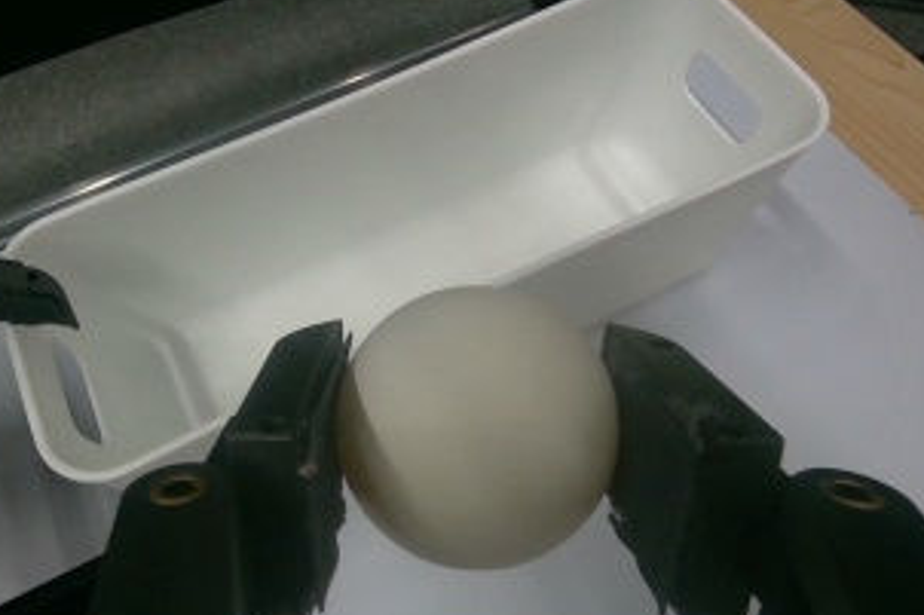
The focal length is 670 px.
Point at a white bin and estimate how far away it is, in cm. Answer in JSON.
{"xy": [432, 175], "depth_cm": 30.2}
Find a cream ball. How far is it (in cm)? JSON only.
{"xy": [478, 469], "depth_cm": 8.3}
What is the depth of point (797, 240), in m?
0.312
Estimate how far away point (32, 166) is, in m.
1.239
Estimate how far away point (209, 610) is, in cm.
5.5
